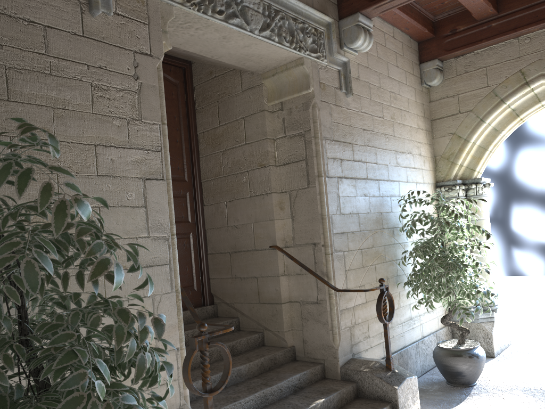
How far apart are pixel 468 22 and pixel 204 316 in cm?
362

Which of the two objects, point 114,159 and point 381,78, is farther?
point 381,78

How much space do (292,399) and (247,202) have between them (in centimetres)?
147

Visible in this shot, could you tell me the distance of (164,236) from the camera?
7.38 ft

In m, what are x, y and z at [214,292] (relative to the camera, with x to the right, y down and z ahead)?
(-0.48, 0.55, 3.92)

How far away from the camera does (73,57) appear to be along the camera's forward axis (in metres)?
1.98

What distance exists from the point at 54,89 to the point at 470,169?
13.3 feet

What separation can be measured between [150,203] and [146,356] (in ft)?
3.78

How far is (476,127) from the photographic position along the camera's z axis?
14.9ft

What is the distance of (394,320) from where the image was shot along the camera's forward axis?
12.8ft

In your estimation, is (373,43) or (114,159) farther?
(373,43)

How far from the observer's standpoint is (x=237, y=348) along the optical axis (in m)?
3.39

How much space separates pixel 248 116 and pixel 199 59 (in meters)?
0.57

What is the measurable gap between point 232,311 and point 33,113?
2366 mm

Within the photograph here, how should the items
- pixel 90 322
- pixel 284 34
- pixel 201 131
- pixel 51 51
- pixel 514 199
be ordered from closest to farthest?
pixel 90 322
pixel 51 51
pixel 284 34
pixel 201 131
pixel 514 199

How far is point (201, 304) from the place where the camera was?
12.8 ft

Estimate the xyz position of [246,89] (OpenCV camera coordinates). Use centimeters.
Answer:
(-20, -104, 360)

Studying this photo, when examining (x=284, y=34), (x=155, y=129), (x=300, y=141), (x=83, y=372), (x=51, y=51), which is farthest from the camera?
(x=300, y=141)

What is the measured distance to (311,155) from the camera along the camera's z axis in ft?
10.9

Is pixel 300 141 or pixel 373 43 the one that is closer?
pixel 300 141

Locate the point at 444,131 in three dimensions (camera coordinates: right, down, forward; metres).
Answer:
(1.73, -0.96, 4.75)

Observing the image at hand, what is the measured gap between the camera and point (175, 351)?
2.24 m

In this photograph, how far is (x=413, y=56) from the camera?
4.65 metres
